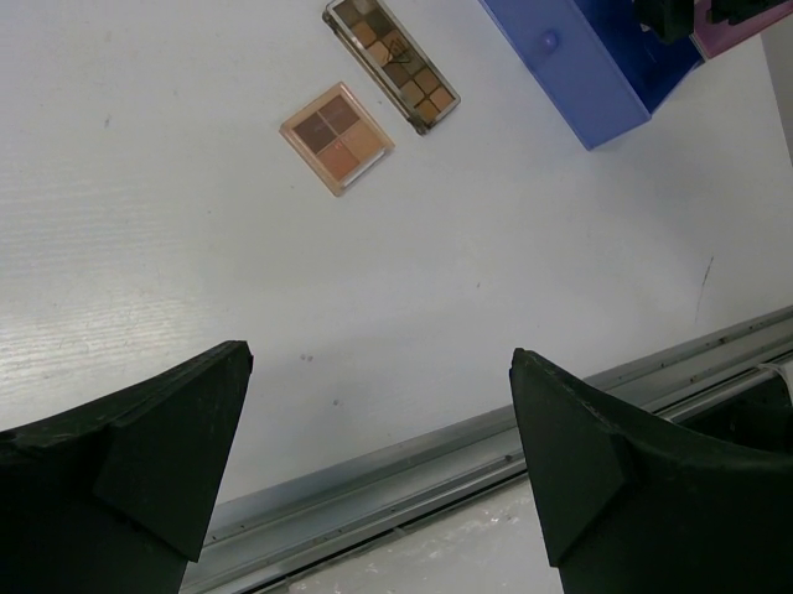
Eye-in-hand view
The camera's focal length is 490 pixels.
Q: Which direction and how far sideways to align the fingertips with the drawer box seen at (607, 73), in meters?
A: 0.191 m right.
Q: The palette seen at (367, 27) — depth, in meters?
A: 0.405 m.
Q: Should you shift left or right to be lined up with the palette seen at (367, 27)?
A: Left.
